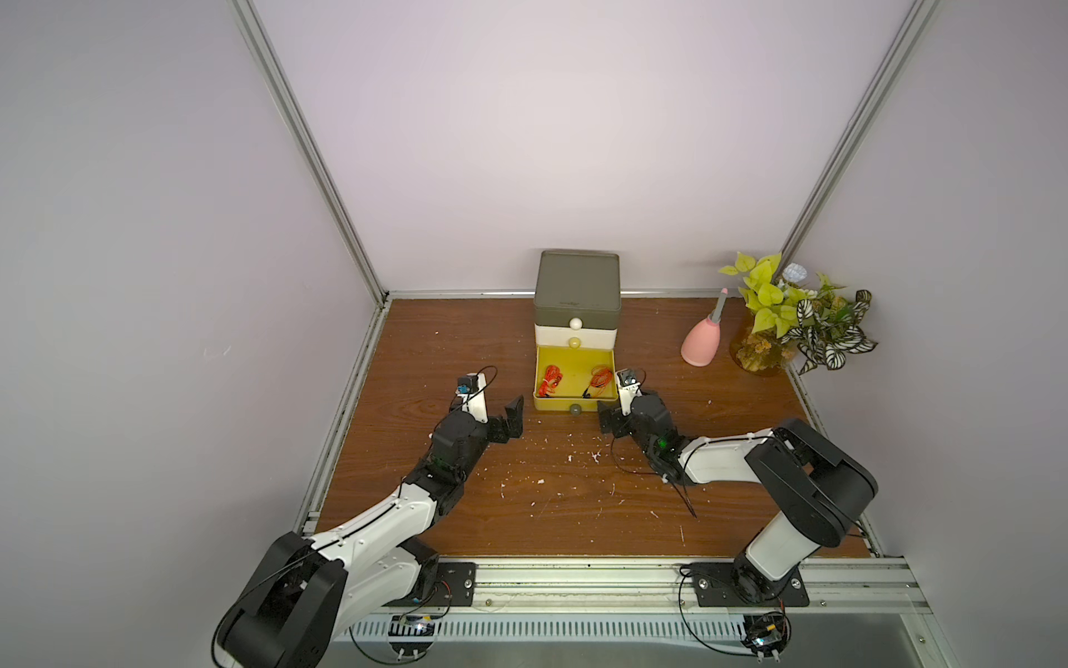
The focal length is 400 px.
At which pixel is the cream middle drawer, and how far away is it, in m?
(544, 335), 0.990 m
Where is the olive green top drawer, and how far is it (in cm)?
(575, 315), 93.6 cm
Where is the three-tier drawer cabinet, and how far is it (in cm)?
(577, 293), 94.6 cm
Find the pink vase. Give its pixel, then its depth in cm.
(701, 345), 102.4 cm
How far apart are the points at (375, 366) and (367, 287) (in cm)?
26.3
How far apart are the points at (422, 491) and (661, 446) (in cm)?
41.3
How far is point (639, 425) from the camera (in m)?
0.73
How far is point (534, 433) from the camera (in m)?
0.95
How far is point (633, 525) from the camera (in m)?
0.82
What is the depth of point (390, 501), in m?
0.57
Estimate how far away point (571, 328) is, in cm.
93.1
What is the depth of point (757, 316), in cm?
87.5
